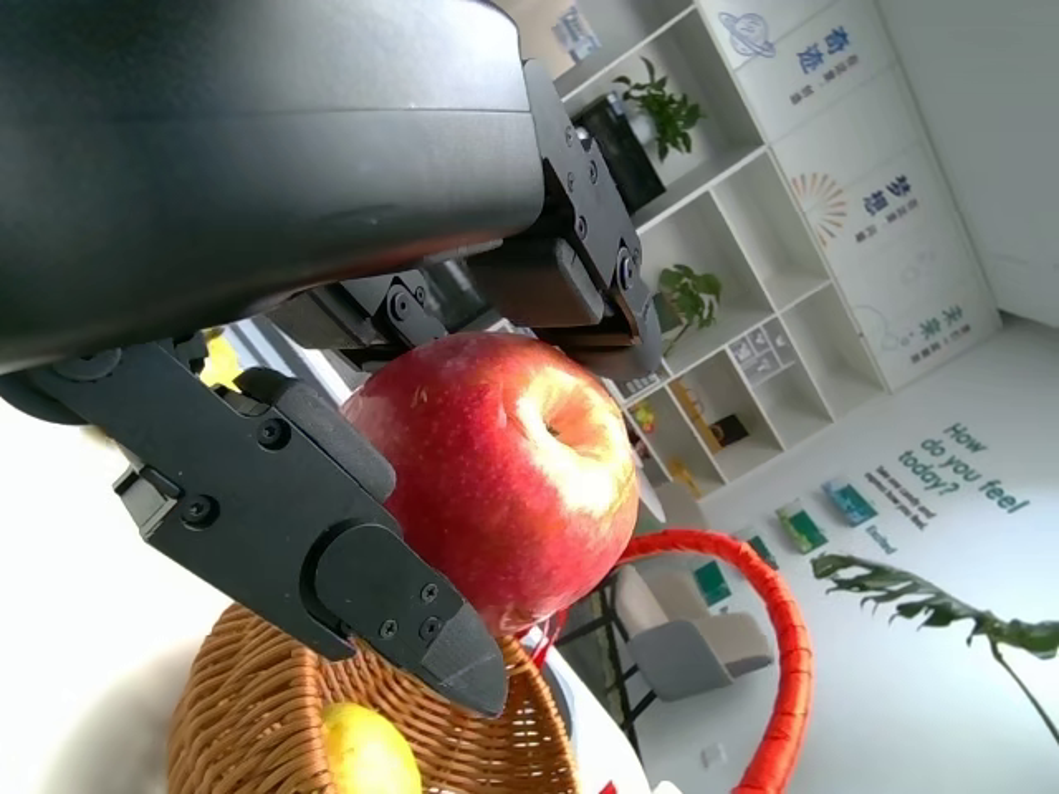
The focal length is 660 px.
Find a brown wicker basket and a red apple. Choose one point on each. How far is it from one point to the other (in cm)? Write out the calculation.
Brown wicker basket: at (244, 736), depth ≈ 18.4 cm
Red apple: at (505, 442), depth ≈ 12.8 cm
Gap in the image plane ≈ 11.7 cm
Depth gap = 18.4 - 12.8 = 5.6 cm
Distance = √(gap in the image plane² + depth gap²) = √(11.7² + 5.6²) = 13.0 cm
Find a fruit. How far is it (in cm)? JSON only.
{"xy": [369, 753], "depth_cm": 23.1}
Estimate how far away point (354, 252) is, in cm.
7.2
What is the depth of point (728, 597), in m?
3.422
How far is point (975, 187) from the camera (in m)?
3.268
